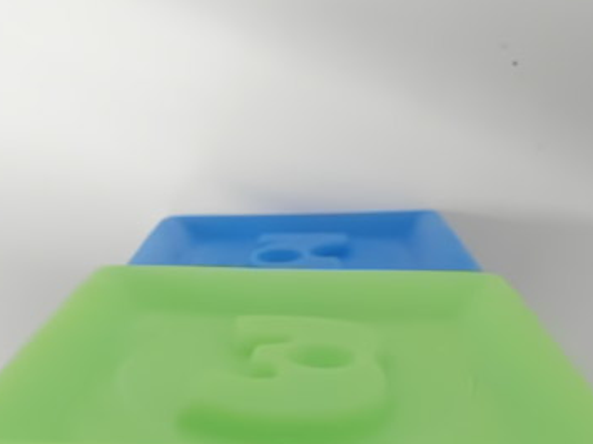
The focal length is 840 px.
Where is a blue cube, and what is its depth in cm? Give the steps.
Pixel: (395, 239)
Edge pixels: (147, 240), (458, 240)
Apparent size = 458 − 147 = 311 px
Actual size ≈ 5.5 cm
Depth = focal length × actual size ÷ apparent size = 840 × 5.5 ÷ 311 = 14.9 cm
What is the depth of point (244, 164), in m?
0.162
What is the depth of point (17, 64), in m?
0.157
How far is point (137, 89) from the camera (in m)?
0.158
